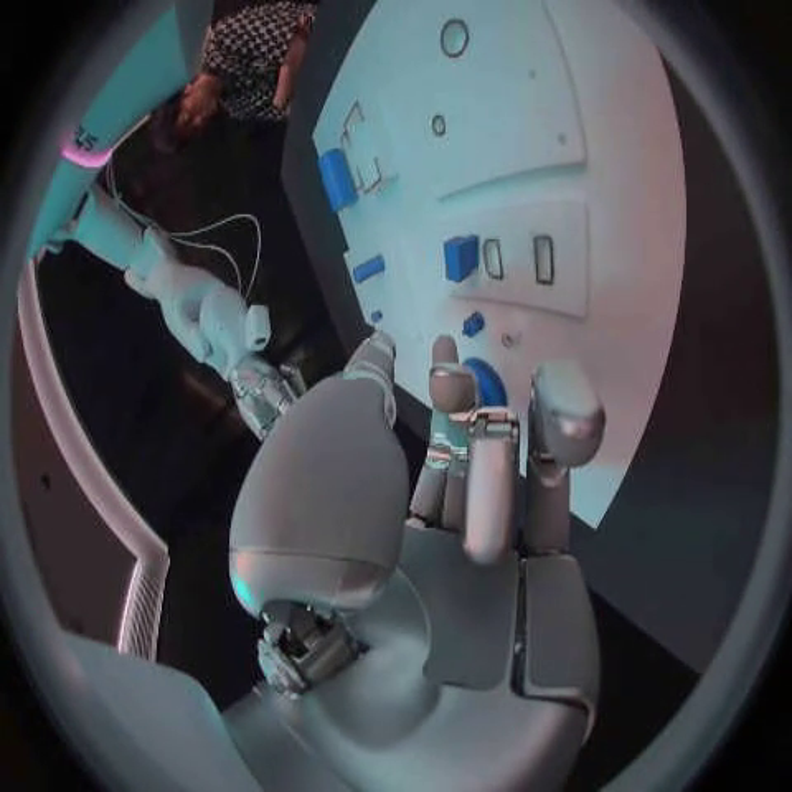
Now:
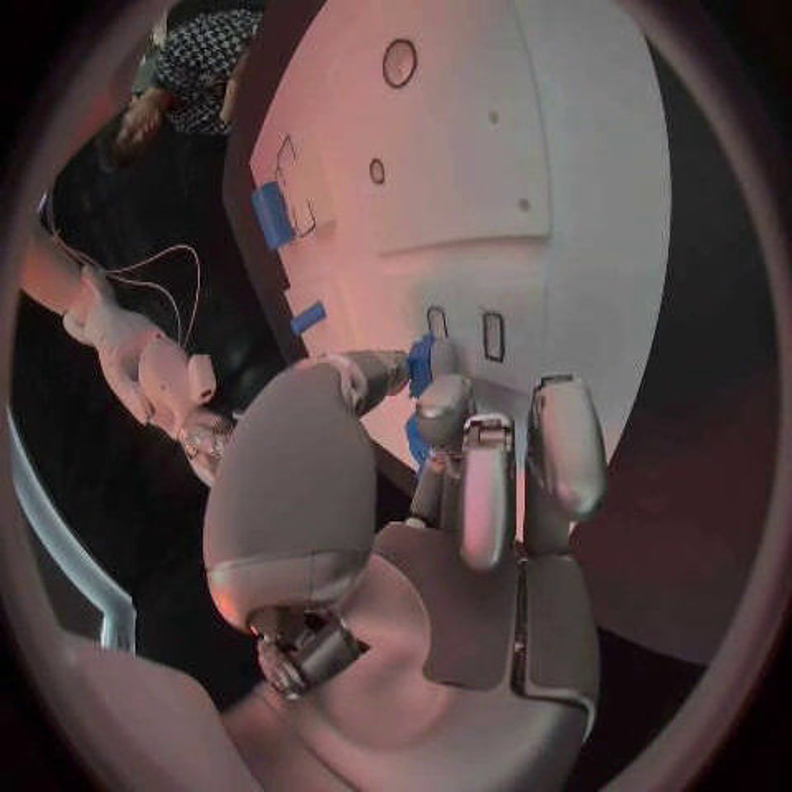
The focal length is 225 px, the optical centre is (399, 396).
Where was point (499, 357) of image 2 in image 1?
[549, 279]
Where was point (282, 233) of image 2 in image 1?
[346, 193]
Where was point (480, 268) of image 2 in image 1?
[529, 198]
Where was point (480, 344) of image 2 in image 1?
[532, 268]
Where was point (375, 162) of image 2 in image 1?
[437, 118]
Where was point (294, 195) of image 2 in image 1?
[360, 154]
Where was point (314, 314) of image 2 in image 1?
[373, 266]
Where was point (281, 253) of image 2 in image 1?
[341, 216]
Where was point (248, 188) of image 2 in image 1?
[311, 158]
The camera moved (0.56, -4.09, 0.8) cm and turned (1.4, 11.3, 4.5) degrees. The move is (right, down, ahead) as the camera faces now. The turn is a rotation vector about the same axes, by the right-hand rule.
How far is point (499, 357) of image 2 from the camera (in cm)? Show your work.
Same point in image 1: (549, 279)
Lens distortion: too large to triangulate
Estimated depth ≈ 11.6 cm
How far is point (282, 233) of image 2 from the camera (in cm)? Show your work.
Same point in image 1: (346, 193)
Lens distortion: too large to triangulate
Estimated depth ≈ 19.4 cm
